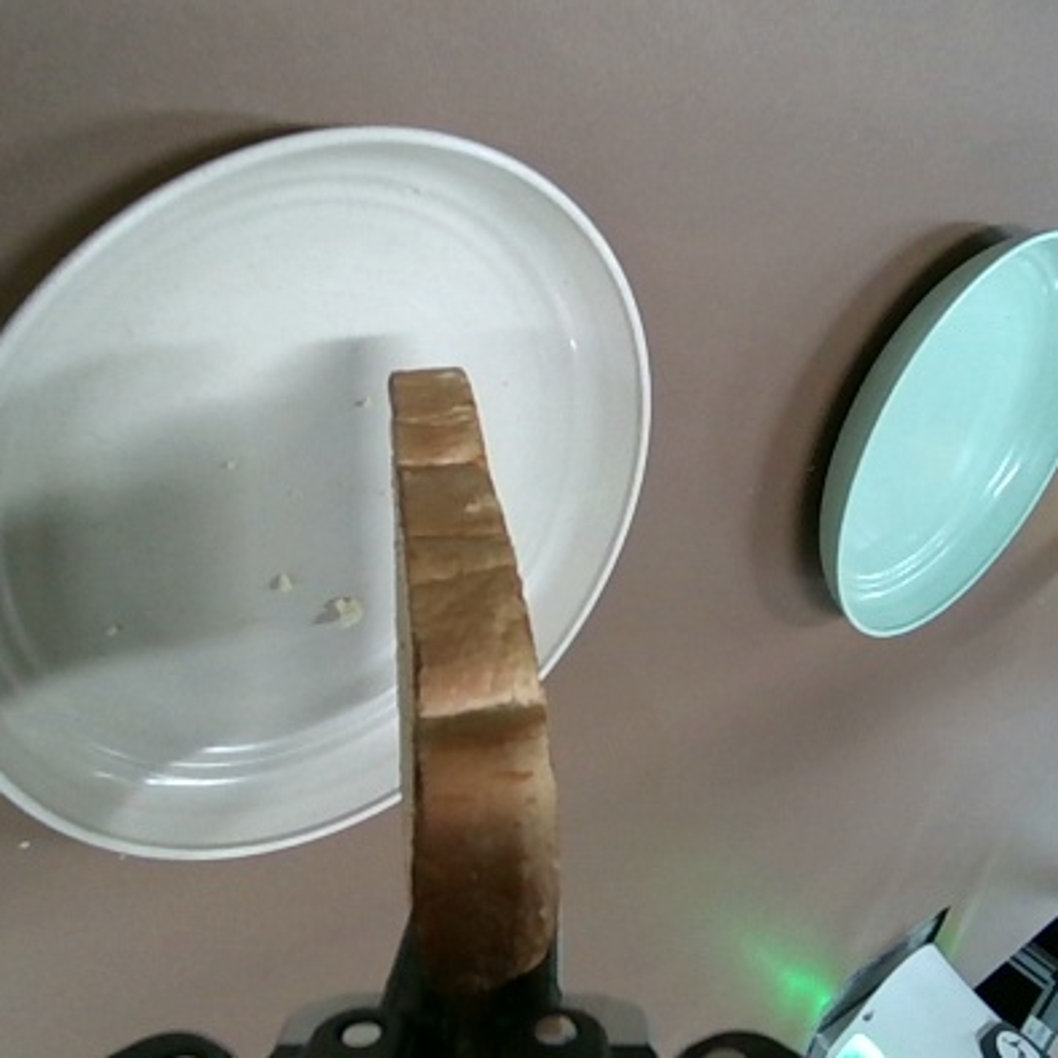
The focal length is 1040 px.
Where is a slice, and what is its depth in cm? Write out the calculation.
Position in the image: (472, 711)
Endpoints: (403, 687), (540, 681)
Size in the image = sqrt((540 - 403)**2 + (687 - 681)**2) = 137 px
True size ~ 1.6 cm
Distance = focal length * true size / size in the image = 1040 * 1.6 / 137 = 12.1 cm
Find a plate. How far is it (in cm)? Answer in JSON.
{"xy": [137, 711], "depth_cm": 27.7}
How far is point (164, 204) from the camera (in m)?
0.21
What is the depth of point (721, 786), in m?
0.54
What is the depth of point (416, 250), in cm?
26.2
